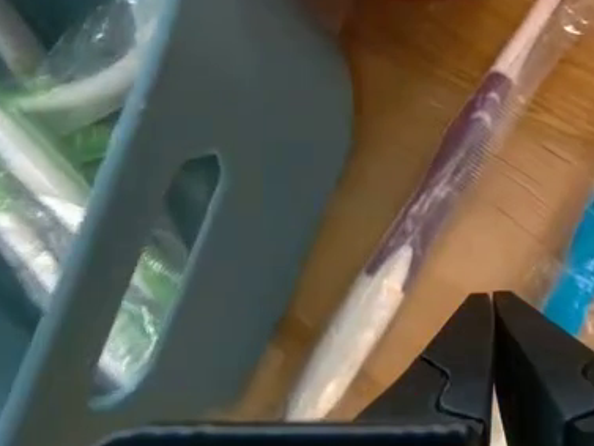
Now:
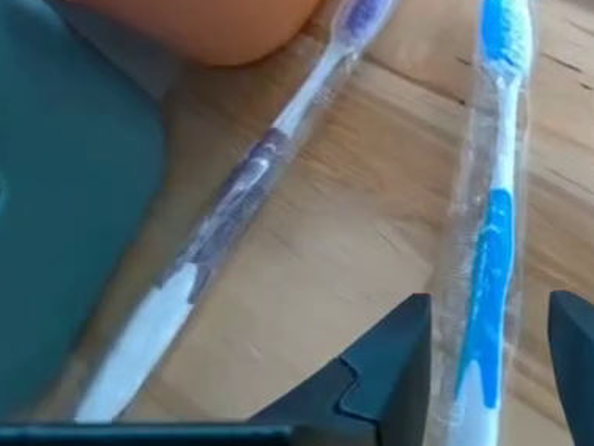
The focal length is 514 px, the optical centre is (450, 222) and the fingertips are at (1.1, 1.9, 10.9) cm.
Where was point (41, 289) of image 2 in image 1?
[253, 282]
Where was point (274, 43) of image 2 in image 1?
out of view
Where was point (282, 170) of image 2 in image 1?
[510, 128]
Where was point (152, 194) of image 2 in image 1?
[343, 162]
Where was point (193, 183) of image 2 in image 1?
[384, 143]
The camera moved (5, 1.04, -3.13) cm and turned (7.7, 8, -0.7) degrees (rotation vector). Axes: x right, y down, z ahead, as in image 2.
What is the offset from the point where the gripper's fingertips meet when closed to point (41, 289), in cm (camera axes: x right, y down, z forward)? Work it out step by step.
Same point in image 1: (253, 282)
Lens distortion: small
Without the rotation = (253, 282) rotated by (-7.7, -8, 0.7) degrees = (157, 357)
Parallax in x = 157 − 41 = 116 px
Pixels from centre = 157 − 450 = -293 px
Depth = (focal length × move right − pixels from centre × move ahead) ÷ parallax = (514 × 5 − (-293) × (-3.13)) ÷ 116 = (2570 − 917.09) ÷ 116 = 1652.91 ÷ 116 = 14.2 cm
Right of the camera ≈ -11.5 cm
Down from the camera ≈ 1.9 cm
Offset = (right, down, depth) − fingertips = (-11.5, 1.9, 14.2) − (1.1, 1.9, 10.9) = (-12.6, 0.0, 3.3) cm
Would closing now pinch that exact spot? no
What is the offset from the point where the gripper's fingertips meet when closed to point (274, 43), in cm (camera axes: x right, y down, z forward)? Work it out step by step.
Same point in image 1: out of view, so can't triangulate
Estimated depth ≈ 16.4 cm
Right of the camera = (x − centre x) × depth ÷ focal length = (274 − 450) × 16.4 ÷ 514 = -5.6 cm
Down from the camera = (y − centre y) × depth ÷ focal length = (43 − 222) × 16.4 ÷ 514 = -5.7 cm
Offset = (right, down, depth) − fingertips = (-5.6, -5.7, 16.4) − (1.1, 1.9, 10.9) = (-6.7, -7.6, 5.5) cm
Would closing now pinch that exact spot? no
